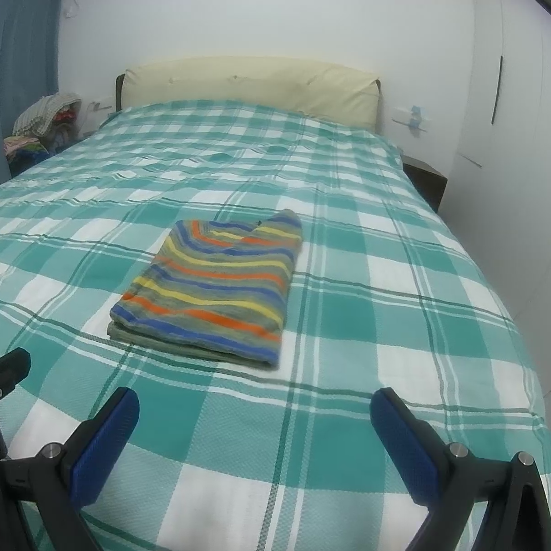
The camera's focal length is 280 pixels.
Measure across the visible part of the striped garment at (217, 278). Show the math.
True span ~ 17.7 cm
Endpoints: (148, 265), (287, 292)
Span in the image = sqrt((287 - 148)**2 + (292 - 265)**2) = 142 px
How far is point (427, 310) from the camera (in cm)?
32.4
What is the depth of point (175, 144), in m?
1.03
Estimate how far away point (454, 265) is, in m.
0.40
